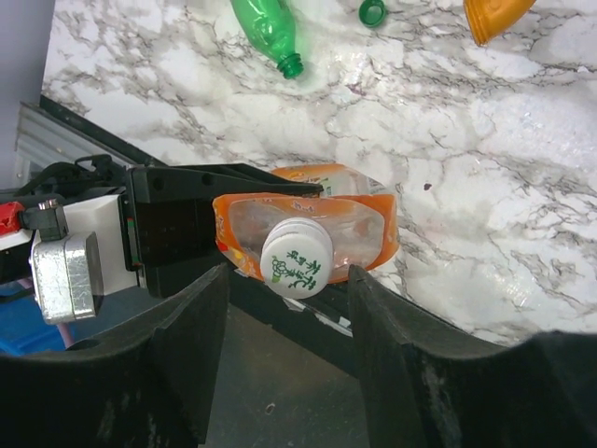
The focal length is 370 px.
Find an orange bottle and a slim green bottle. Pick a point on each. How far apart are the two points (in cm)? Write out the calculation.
Orange bottle: at (490, 18), depth ≈ 14.1 cm
Slim green bottle: at (266, 21), depth ≈ 41.8 cm
Difference in the image plane ≈ 19.3 cm
Depth difference = 41.8 - 14.1 = 27.7 cm
Total distance = sqrt(difference in the image plane^2 + depth difference^2) = sqrt(19.3^2 + 27.7^2) = 33.8 cm
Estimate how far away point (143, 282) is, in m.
0.235
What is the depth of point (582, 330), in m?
0.411
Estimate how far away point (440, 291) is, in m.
0.460
